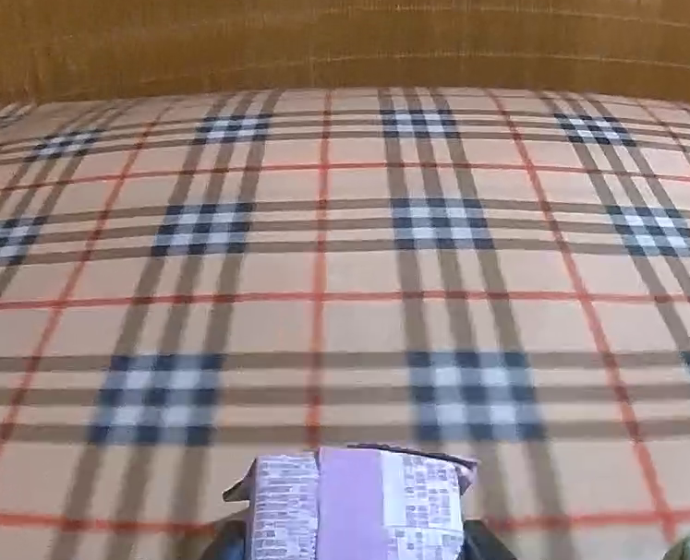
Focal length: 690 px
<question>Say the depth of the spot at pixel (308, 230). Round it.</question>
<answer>27 cm.</answer>
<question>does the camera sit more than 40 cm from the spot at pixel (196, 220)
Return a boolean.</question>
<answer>False</answer>
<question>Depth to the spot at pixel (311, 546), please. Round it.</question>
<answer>11 cm.</answer>
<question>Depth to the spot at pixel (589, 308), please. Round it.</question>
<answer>23 cm.</answer>
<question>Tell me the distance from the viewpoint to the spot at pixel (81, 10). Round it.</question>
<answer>53 cm.</answer>
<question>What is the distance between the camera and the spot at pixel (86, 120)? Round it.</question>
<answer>38 cm.</answer>
